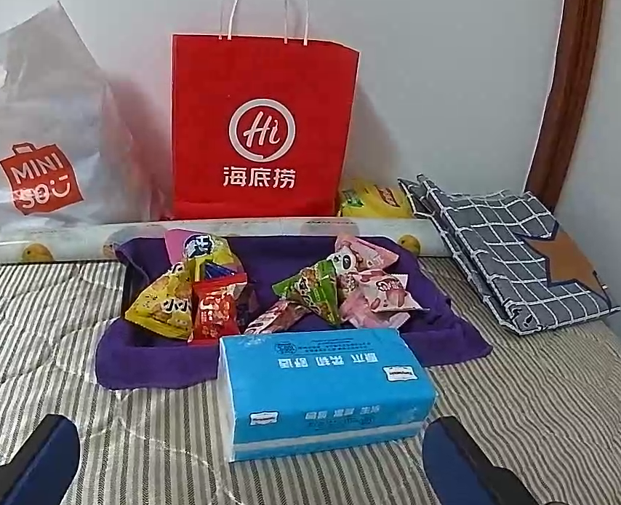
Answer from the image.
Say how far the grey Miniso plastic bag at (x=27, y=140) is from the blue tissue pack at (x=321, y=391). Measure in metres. 0.423 meters
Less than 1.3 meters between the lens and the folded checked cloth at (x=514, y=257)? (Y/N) Y
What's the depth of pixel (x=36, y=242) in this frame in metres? 0.469 meters
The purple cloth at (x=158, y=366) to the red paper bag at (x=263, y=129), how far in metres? 0.334 meters
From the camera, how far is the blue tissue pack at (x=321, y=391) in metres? 0.301 meters
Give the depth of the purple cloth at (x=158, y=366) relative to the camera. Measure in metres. 0.342 meters
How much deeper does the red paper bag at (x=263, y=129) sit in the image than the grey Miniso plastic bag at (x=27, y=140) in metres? 0.125 meters
